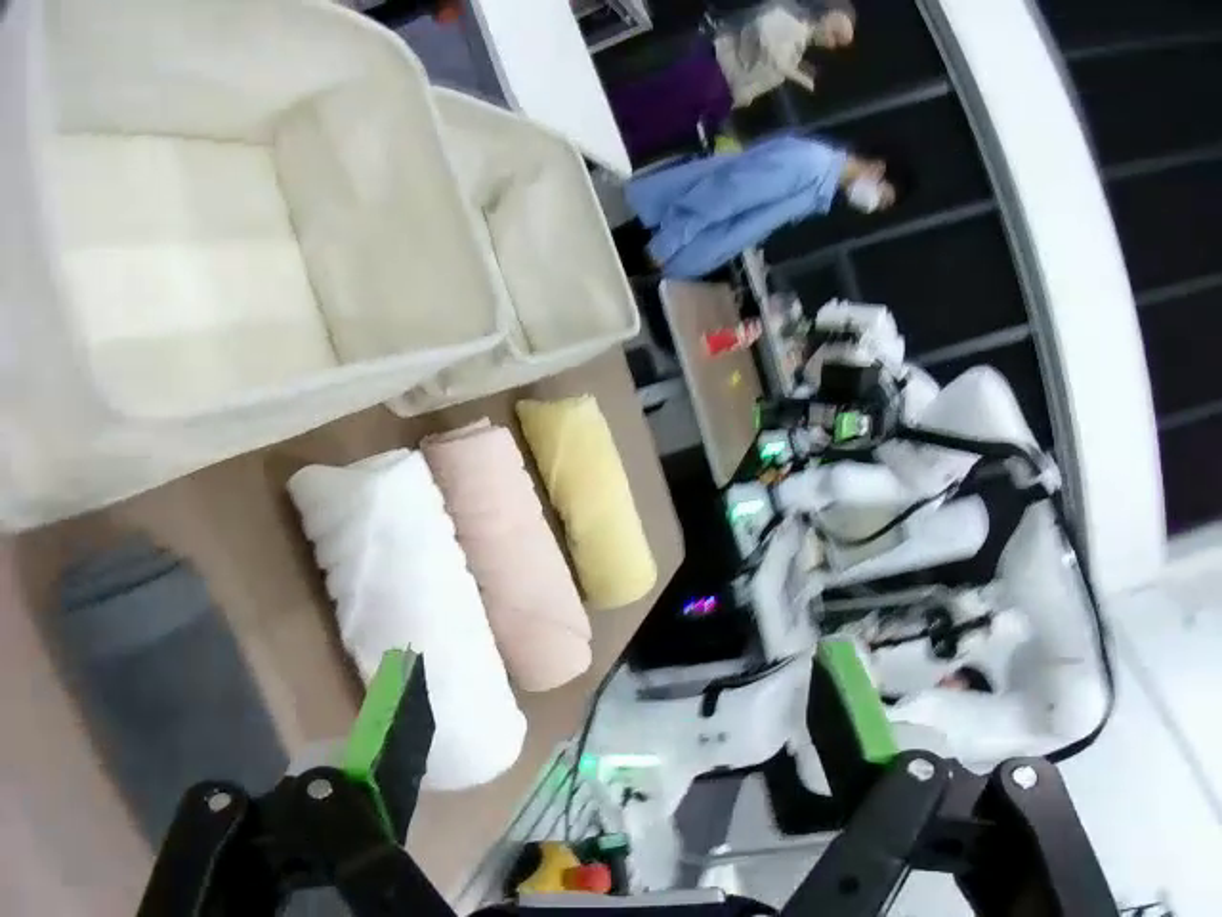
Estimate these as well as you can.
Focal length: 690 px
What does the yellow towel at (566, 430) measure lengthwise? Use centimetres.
roughly 21.1 cm
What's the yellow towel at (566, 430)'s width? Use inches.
roughly 3.0 in
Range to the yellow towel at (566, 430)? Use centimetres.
roughly 64.6 cm
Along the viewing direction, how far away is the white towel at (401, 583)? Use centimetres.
roughly 37.1 cm
